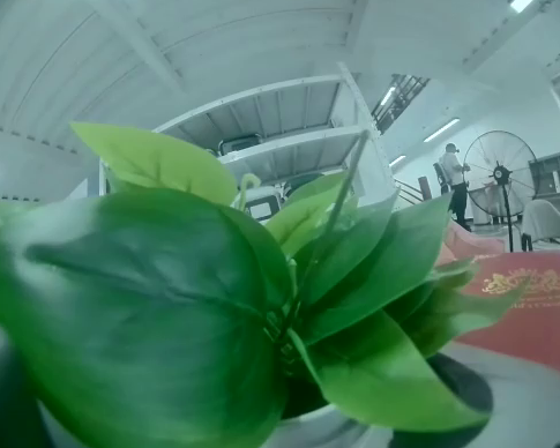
Does the spot at column 185, row 119 sit beyond the 2.5 ft mark from the camera? (yes/no) -> yes
What's the camera's distance to the spot at column 312, row 137? -> Seen from the camera, the spot at column 312, row 137 lies at a depth of 3.0 ft.
How far does the camera sit from the spot at column 240, row 152? -> From the viewpoint of this photo, the spot at column 240, row 152 is 3.1 ft away.
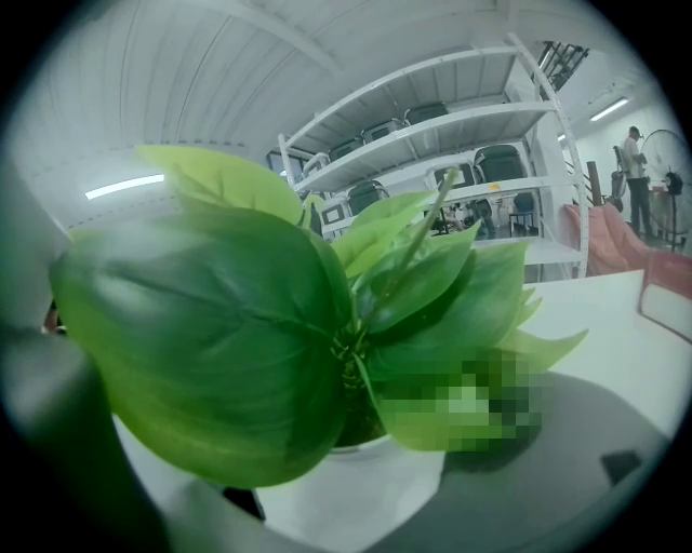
Does the spot at column 311, row 190 sit beyond the 7 ft mark from the camera? (yes/no) -> no
What's the camera's distance to the spot at column 351, row 153? -> Seen from the camera, the spot at column 351, row 153 lies at a depth of 3.0 ft.
How far does the camera sit from the spot at column 349, row 127? -> From the viewpoint of this photo, the spot at column 349, row 127 is 3.7 ft away.
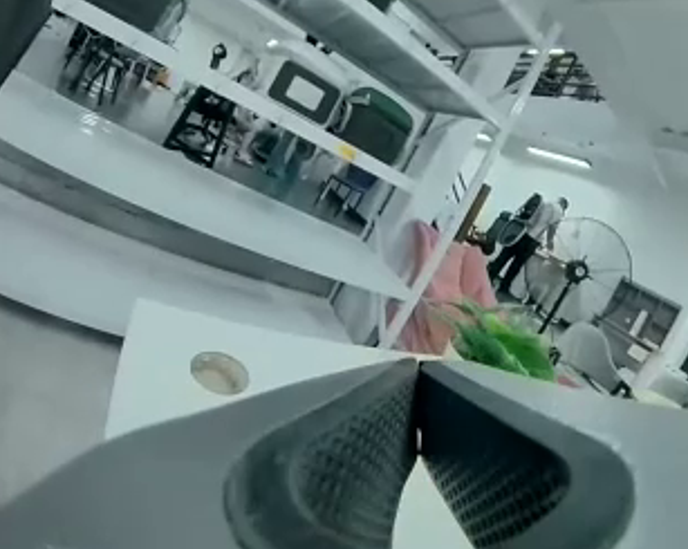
Does the spot at column 296, row 23 sit beyond the 6 ft mark from the camera? (yes/no) -> no
What's the camera's distance to the spot at column 178, row 254? -> Seen from the camera, the spot at column 178, row 254 lies at a depth of 5.4 ft.
How far does the camera sit from the spot at column 182, row 388? -> From the viewpoint of this photo, the spot at column 182, row 388 is 1.0 ft away.
